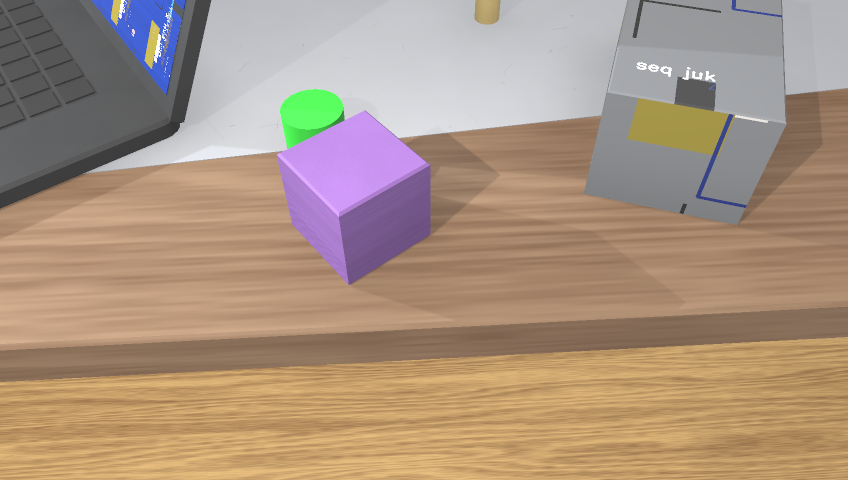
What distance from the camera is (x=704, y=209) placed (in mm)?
337

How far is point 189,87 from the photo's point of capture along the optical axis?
0.370 meters

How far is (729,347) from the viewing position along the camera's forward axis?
1.083 metres

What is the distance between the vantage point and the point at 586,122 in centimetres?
39.0

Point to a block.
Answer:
(357,194)

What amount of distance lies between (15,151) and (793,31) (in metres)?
0.456

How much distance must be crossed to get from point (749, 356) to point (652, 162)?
0.867 metres

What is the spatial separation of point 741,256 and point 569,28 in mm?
195

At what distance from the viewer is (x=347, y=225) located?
29.0 cm

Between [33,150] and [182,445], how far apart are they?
0.723 m

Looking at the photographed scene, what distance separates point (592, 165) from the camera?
338 mm

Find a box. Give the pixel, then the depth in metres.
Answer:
(692,106), 0.299 metres

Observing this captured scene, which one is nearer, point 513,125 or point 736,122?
point 736,122

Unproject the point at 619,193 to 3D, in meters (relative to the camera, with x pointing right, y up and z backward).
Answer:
(0.095, 0.023, -0.346)

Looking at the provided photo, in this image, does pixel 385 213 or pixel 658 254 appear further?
pixel 658 254

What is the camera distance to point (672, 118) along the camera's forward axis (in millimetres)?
306

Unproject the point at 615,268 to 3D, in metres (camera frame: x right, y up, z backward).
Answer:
(0.088, -0.013, -0.324)

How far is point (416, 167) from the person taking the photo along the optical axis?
30.0 centimetres

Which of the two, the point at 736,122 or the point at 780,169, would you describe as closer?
the point at 736,122
